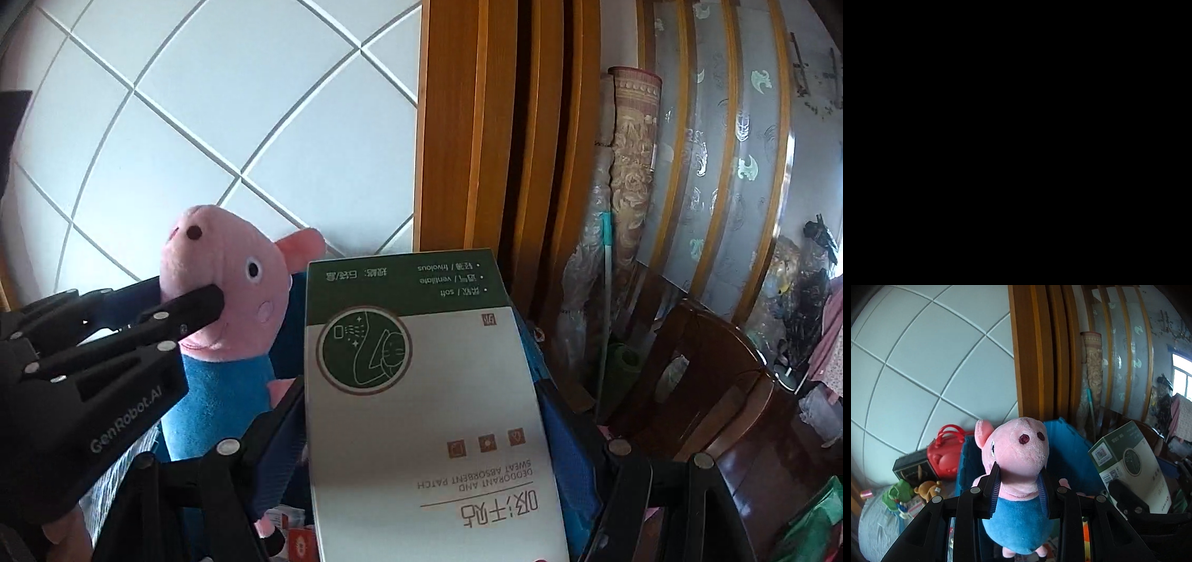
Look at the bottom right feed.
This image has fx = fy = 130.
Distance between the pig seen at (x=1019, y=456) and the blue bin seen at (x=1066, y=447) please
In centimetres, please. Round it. About 44 cm
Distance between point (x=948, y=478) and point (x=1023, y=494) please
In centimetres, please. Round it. About 66 cm
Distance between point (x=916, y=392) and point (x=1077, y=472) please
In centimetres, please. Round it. About 83 cm
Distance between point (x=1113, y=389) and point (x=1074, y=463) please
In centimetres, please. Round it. About 106 cm
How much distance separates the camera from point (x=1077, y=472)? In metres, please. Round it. About 0.43 m
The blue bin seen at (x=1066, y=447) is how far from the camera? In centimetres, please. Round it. About 49 cm
